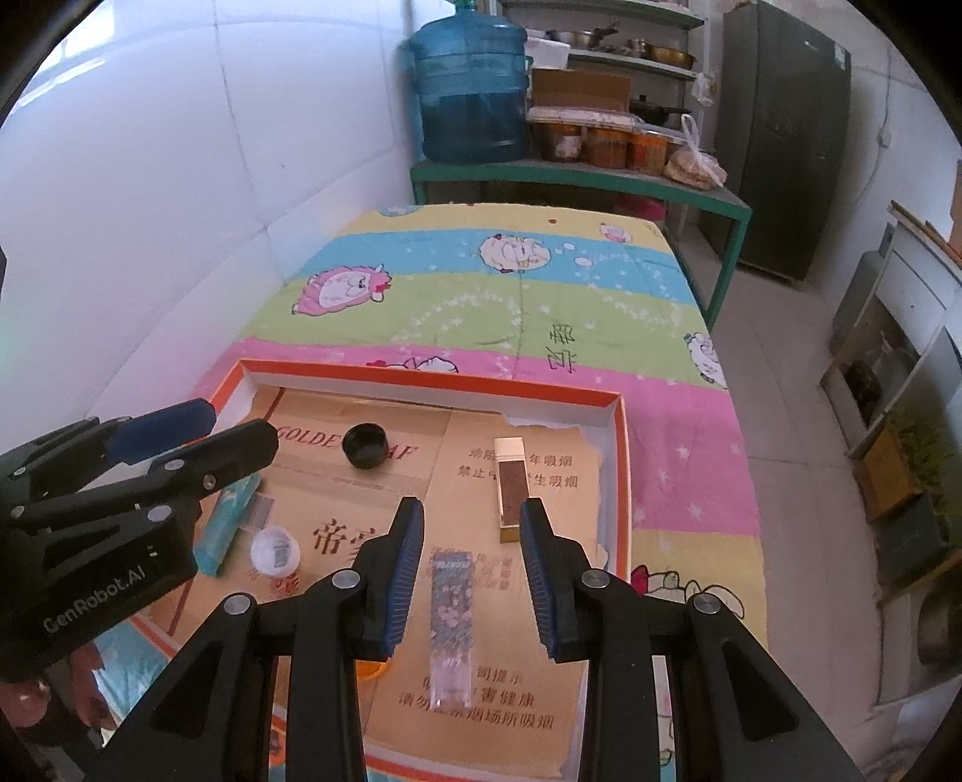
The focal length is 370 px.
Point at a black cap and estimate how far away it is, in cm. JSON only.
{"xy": [366, 445], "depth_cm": 23.7}
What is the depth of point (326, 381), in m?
0.266
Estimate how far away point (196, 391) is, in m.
0.301
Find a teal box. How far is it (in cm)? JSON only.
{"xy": [225, 523], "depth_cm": 19.4}
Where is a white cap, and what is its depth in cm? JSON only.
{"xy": [275, 551], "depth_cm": 18.6}
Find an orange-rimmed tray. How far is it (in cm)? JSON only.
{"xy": [620, 456], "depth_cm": 20.0}
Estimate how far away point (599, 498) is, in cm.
20.6
